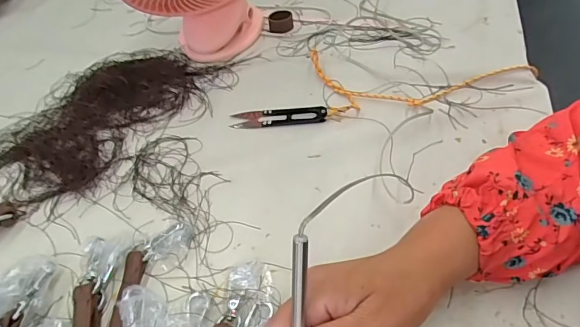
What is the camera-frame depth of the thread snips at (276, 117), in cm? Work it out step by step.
Edge pixels: (229, 125), (326, 117)
Real size parallel to the image plane ≈ 10.5 cm
Size in pixels = √((326 − 229)² + (125 − 117)²) = 97 px
Focal length ≈ 430 px
Depth = focal length × real size / size in pixels = 430 × 10.5 / 97 = 46.5 cm
